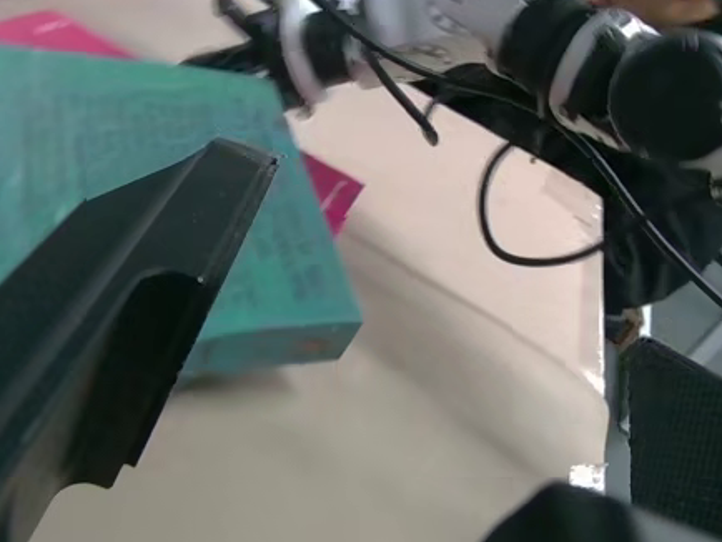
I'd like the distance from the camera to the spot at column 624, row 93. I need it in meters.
0.318 m
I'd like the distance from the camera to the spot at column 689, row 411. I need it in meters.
0.091 m
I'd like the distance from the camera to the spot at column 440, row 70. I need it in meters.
0.394 m
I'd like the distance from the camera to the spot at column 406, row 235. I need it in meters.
0.451 m
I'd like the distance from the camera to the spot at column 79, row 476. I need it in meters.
0.071 m
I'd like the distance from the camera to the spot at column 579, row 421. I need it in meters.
0.377 m
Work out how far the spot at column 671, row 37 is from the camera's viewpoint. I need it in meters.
0.304 m
